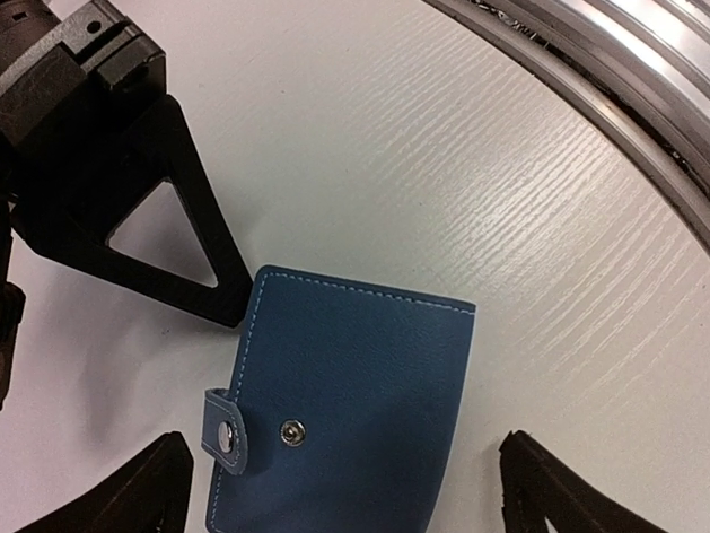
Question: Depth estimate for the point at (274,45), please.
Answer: 17.4cm

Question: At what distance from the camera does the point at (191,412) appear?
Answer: 14.8cm

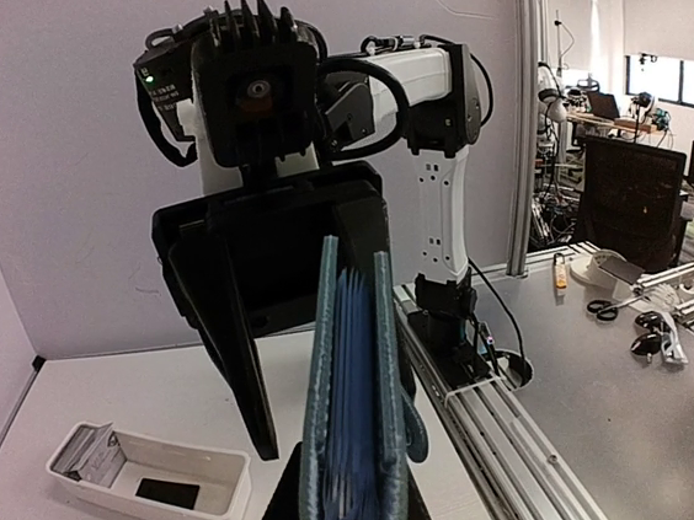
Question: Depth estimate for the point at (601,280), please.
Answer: 77.4cm

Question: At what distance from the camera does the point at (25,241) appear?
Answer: 62.5cm

